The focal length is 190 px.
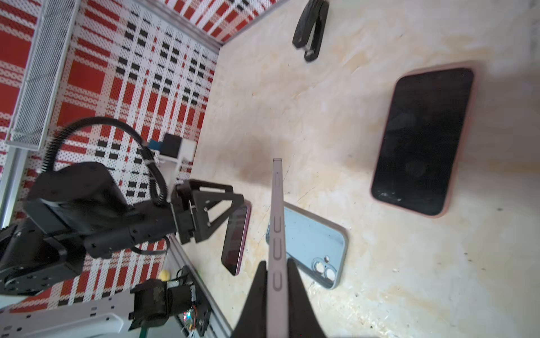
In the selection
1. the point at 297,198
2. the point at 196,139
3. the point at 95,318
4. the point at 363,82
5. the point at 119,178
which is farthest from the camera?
the point at 196,139

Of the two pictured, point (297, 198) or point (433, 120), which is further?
point (297, 198)

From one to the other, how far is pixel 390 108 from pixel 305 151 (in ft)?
0.459

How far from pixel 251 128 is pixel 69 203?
13.58 inches

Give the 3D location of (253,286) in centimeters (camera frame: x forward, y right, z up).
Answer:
(7.6, -0.8, -4.5)

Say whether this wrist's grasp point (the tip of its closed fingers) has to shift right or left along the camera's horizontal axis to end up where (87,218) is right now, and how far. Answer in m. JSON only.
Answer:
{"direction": "left", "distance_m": 0.201}

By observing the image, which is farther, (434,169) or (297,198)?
(297,198)

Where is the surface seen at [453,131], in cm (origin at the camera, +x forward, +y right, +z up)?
(18.7, 17.8, 3.1)

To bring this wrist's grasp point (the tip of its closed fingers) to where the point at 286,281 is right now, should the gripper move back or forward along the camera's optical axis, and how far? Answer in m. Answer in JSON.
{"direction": "back", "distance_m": 0.021}

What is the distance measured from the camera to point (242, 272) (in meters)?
0.399

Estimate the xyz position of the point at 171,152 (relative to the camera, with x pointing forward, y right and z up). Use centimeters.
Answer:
(26.5, -14.3, 1.6)

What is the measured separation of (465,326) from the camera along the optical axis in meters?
0.167

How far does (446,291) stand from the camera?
0.179 meters

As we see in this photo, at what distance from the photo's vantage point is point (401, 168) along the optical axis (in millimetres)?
215

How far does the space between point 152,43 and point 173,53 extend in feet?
0.227

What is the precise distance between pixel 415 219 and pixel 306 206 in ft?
0.480

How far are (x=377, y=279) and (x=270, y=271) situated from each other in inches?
8.18

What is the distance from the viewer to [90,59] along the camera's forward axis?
558 mm

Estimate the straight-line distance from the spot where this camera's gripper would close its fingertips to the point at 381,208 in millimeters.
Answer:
192

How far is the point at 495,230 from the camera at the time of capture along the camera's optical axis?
6.46 inches

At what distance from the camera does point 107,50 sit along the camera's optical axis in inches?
22.84

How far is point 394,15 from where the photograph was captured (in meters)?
0.264

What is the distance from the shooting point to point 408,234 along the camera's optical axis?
20.8cm

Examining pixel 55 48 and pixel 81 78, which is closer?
pixel 55 48

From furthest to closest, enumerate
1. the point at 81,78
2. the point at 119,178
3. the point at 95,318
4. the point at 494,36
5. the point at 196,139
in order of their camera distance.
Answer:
the point at 196,139, the point at 119,178, the point at 81,78, the point at 95,318, the point at 494,36

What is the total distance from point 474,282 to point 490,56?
20.2 centimetres

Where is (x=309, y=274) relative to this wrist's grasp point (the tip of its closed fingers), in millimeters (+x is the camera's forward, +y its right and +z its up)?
(187, 54, -102)
